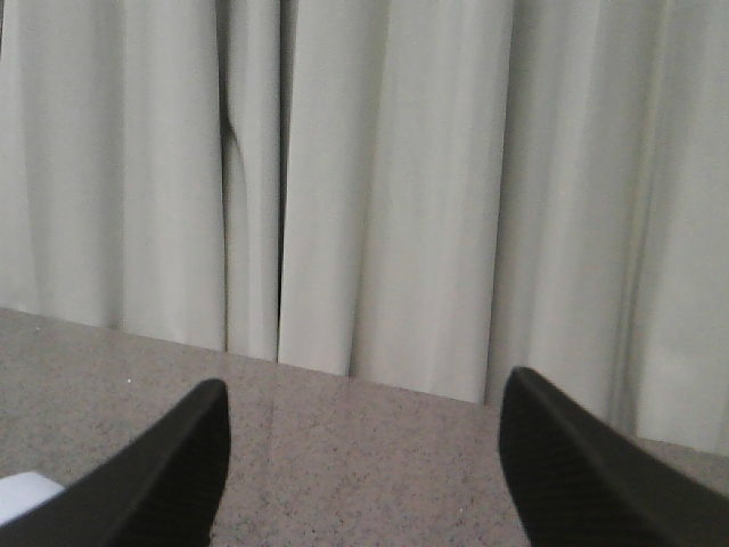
**Where along the depth axis is the spot at pixel 707,479, counting from the camera in inches? Round it.**
Roughly 22 in

**At what distance from the camera does the spot at pixel 365,116 appear in inches? Round it.**
Roughly 26 in

**How far does the spot at pixel 498,403 lie from the point of view of this shot in inches? Round it.**
Roughly 27 in

